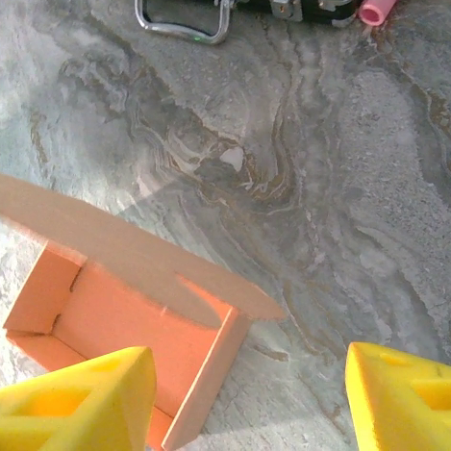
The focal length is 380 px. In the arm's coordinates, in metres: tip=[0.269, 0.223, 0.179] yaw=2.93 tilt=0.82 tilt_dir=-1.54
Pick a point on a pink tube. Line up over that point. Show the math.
Pink tube: pixel (374, 9)
Going straight down, the gripper lands at: (313, 358)
Offset right in the picture ≈ 0.068 m
Offset up in the picture ≈ 0.248 m
Picture right, in the arm's axes = (cos(yaw), sin(yaw)) = (cos(2.93), sin(2.93)) = (-0.978, 0.210)
Picture up, in the arm's axes = (-sin(yaw), cos(yaw)) = (-0.210, -0.978)
Move = offset right · picture right + offset up · picture up = 0.068 · (-0.978, 0.210) + 0.248 · (-0.210, -0.978) = (-0.119, -0.228) m
New position = tip + move = (0.269, 0.223) + (-0.119, -0.228) = (0.150, -0.005) m
Distance to move = √((-0.119)² + (-0.228)²) = 0.257 m
Lined up already (within 0.02 m)? 0.257 ≥ 0.02, so no
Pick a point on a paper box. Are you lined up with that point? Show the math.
Paper box: pixel (109, 288)
Going straight down, the gripper lands at: (313, 358)
Offset right in the picture ≈ -0.155 m
Offset up in the picture ≈ 0.054 m
Picture right, in the arm's axes = (cos(yaw), sin(yaw)) = (cos(2.93), sin(2.93)) = (-0.978, 0.210)
Picture up, in the arm's axes = (-sin(yaw), cos(yaw)) = (-0.210, -0.978)
Move = offset right · picture right + offset up · picture up = -0.155 · (-0.978, 0.210) + 0.054 · (-0.210, -0.978) = (0.140, -0.085) m
New position = tip + move = (0.269, 0.223) + (0.140, -0.085) = (0.409, 0.138) m
Distance to move = √(0.140² + (-0.085)²) = 0.164 m
Lined up (within 0.02 m)? 0.164 ≥ 0.02, so no
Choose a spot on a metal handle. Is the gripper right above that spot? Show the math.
Metal handle: pixel (178, 30)
Going straight down, the gripper lands at: (313, 358)
Offset right in the picture ≈ -0.099 m
Offset up in the picture ≈ 0.283 m
Picture right, in the arm's axes = (cos(yaw), sin(yaw)) = (cos(2.93), sin(2.93)) = (-0.978, 0.210)
Picture up, in the arm's axes = (-sin(yaw), cos(yaw)) = (-0.210, -0.978)
Move = offset right · picture right + offset up · picture up = -0.099 · (-0.978, 0.210) + 0.283 · (-0.210, -0.978) = (0.037, -0.298) m
New position = tip + move = (0.269, 0.223) + (0.037, -0.298) = (0.306, -0.075) m
Distance to move = √(0.037² + (-0.298)²) = 0.300 m
Lined up (within 0.02 m)? 0.300 ≥ 0.02, so no
